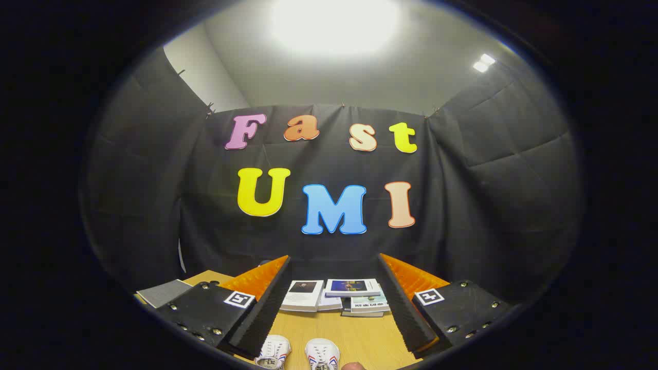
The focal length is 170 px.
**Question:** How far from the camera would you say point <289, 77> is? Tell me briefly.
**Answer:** Maybe 202.4 cm.

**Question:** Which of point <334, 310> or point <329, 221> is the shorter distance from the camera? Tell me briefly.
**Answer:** I'd say point <334, 310>.

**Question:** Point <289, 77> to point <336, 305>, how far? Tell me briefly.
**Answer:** 307.0 cm

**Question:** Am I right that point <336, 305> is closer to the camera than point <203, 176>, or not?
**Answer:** Yes.

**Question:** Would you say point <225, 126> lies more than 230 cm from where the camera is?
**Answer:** No.

